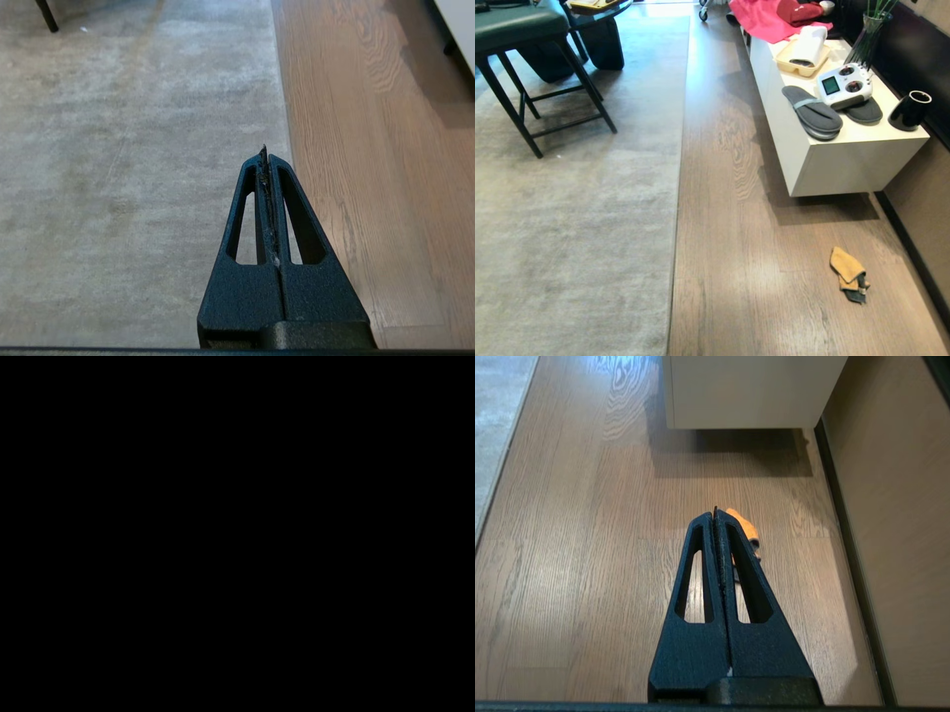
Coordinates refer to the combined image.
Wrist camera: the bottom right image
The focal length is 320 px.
Input: Quick check: how far is the spot at 876,465 from the spot at 707,392?
A: 18.2 centimetres
B: 39.4 centimetres
Output: B: 39.4 centimetres
Input: What is the distance between the camera and the spot at 707,392?
A: 44.6 centimetres
B: 27.8 centimetres
C: 114.9 centimetres
D: 71.6 centimetres
Output: D: 71.6 centimetres
Input: For this image, determine the depth of the spot at 830,455.
A: 86.9 centimetres
B: 122.9 centimetres
Output: A: 86.9 centimetres
